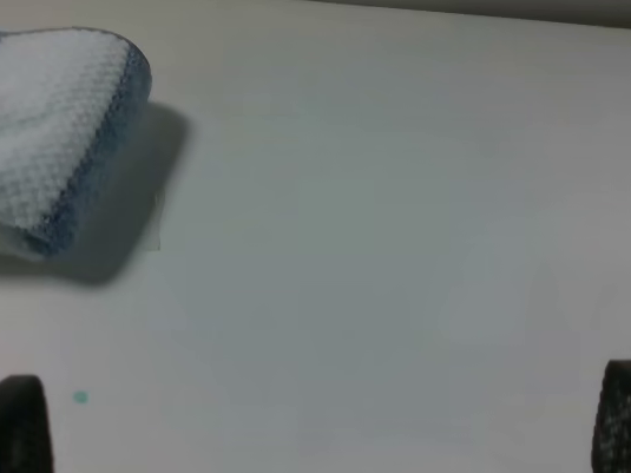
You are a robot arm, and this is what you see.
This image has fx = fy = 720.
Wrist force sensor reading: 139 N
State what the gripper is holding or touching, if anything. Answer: Nothing
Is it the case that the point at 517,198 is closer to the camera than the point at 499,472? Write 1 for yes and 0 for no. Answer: 0
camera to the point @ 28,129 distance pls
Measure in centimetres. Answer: 42.9
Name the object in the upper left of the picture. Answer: A folded, textured cloth
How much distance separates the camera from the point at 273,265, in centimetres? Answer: 46.6
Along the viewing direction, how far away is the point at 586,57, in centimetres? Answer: 65.1
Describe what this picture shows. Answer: A folded, textured blue-and-white cloth lies at the upper left of a mostly bare, pale surface, with a small green dot at the lower left and dark gripper fingers at both lower edges.
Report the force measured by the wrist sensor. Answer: 139 N
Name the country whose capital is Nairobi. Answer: Kenya
